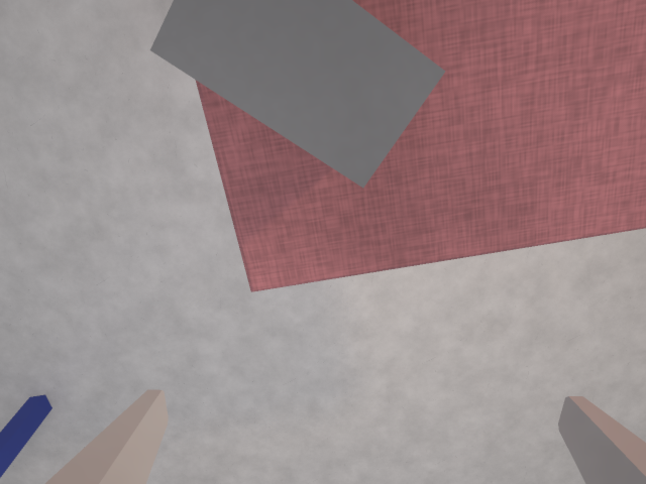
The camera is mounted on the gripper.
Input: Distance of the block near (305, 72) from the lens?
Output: 12.6 centimeters
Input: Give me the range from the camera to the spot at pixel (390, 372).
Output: 103.7 centimeters
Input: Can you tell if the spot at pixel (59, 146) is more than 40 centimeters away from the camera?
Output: yes
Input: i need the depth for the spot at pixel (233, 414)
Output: 107.3 centimeters
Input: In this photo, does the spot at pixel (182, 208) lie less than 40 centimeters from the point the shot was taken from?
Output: no
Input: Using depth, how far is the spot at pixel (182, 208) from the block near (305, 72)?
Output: 79.4 centimeters
